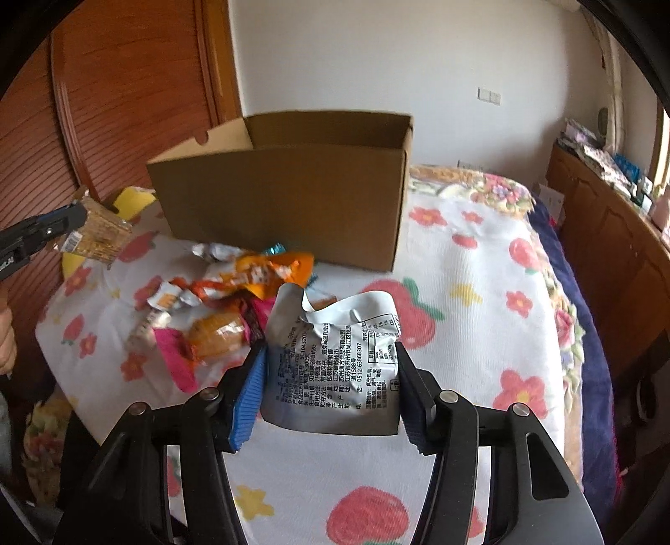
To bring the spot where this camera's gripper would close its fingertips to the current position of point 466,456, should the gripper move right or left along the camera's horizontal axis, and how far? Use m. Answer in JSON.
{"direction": "right", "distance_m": 0.034}

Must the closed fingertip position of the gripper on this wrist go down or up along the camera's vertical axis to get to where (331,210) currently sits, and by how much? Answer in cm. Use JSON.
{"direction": "up", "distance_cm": 9.4}

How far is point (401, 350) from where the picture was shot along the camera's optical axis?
4.01 inches

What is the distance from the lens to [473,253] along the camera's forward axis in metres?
0.27

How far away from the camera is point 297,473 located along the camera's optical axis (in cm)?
12.6

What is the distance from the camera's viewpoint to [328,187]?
20.0 centimetres

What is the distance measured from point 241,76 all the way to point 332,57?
2.626ft

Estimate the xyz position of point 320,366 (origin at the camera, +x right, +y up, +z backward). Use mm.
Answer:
(-3, -33, -93)

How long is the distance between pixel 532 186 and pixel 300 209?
2019 millimetres

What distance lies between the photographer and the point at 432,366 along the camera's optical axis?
17.5 centimetres

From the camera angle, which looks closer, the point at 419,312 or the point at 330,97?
the point at 419,312

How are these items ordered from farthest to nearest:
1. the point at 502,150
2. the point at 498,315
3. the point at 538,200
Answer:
1. the point at 502,150
2. the point at 538,200
3. the point at 498,315

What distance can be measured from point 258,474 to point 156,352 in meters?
0.14

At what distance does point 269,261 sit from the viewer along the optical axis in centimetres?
23.6

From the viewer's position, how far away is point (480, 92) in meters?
1.18

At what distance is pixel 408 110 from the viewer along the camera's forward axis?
1.48 m

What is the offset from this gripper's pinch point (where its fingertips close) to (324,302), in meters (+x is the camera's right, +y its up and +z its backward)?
(-0.004, 0.015, -0.098)

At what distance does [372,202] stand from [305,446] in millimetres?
184

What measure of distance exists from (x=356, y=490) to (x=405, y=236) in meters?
0.26

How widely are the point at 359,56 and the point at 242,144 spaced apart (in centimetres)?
160.5

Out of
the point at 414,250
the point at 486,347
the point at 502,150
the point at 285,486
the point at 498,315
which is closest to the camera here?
the point at 285,486

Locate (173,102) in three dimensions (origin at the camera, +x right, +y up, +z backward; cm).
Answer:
(-60.9, 69.0, -70.3)

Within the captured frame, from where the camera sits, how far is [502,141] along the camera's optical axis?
4.422 feet

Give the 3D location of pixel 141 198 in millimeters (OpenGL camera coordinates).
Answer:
(-511, 219, -549)

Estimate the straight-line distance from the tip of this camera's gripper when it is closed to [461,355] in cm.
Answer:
11.8

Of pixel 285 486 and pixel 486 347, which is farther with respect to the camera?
pixel 486 347

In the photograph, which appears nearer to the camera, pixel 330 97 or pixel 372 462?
pixel 372 462
